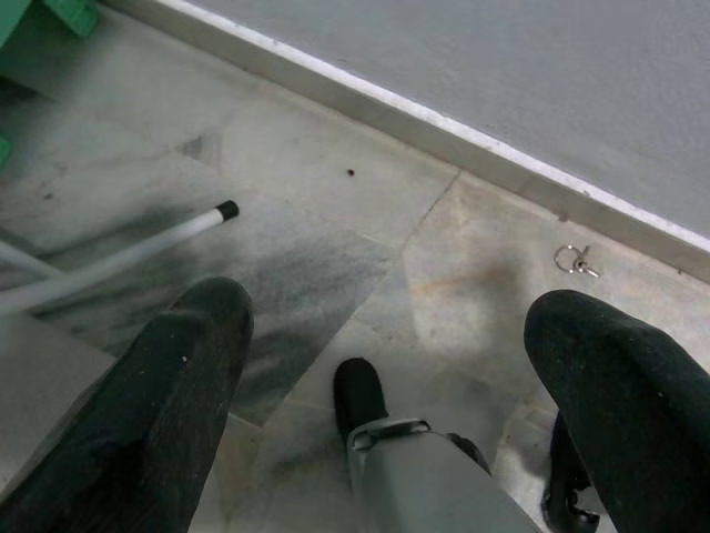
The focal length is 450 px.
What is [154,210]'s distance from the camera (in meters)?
0.700

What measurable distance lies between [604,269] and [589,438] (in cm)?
70.3

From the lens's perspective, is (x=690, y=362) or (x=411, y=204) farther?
(x=411, y=204)

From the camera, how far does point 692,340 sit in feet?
2.241

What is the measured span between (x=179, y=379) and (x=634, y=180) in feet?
2.139

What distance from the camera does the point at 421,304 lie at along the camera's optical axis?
26.78 inches

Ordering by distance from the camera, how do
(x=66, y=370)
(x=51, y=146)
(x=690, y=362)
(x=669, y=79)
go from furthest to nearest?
(x=51, y=146) → (x=66, y=370) → (x=669, y=79) → (x=690, y=362)

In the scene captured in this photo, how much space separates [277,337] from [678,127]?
552mm

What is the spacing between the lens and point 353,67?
63.4 cm

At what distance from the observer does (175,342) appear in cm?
6.8

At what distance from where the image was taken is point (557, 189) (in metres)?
0.657

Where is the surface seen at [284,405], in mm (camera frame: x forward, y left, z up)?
(646, 111, -200)

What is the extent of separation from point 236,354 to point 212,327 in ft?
0.056

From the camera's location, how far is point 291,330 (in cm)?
66.7

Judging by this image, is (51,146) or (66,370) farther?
(51,146)

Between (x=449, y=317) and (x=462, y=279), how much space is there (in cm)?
6.1

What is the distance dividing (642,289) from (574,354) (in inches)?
28.63

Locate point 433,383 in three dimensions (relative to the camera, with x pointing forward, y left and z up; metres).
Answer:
(0.659, -0.103, -0.171)

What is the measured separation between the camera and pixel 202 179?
710 mm

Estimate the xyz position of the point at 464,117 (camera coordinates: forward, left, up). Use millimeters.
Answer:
(620, -140, 205)

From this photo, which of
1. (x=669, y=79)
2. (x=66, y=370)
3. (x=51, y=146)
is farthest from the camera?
(x=51, y=146)

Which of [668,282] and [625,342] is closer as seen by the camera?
[625,342]

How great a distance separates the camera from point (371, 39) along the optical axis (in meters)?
0.566
